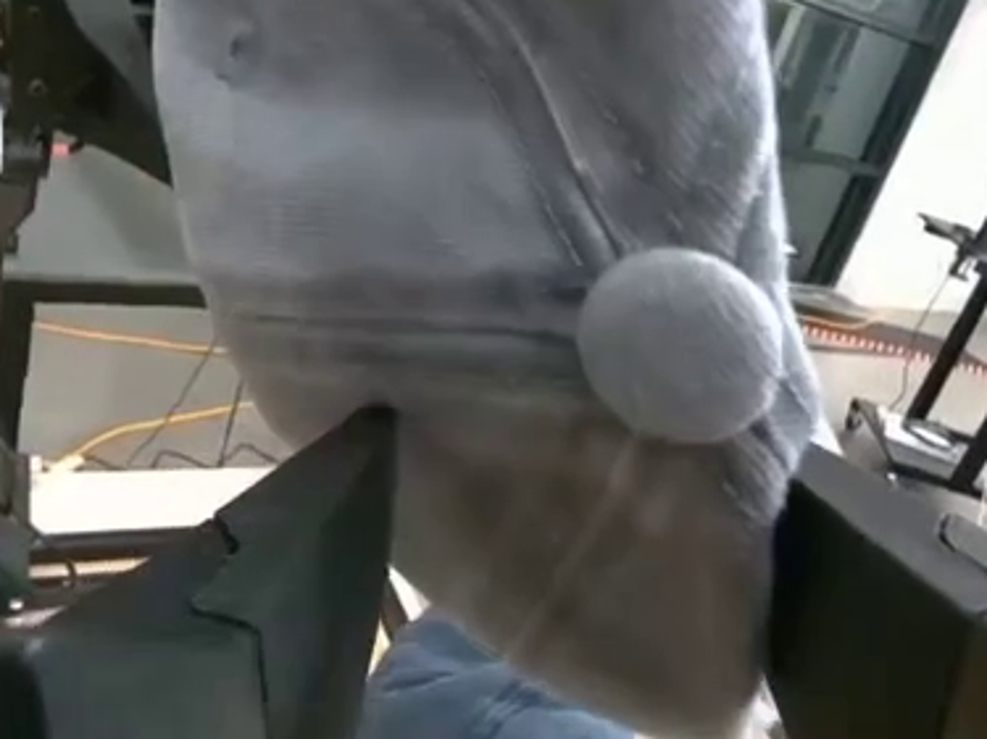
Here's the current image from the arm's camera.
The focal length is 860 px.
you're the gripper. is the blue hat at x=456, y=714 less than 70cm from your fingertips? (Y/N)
Y
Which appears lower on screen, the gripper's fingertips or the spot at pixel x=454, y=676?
the spot at pixel x=454, y=676
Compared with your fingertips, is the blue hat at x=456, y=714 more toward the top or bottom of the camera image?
bottom
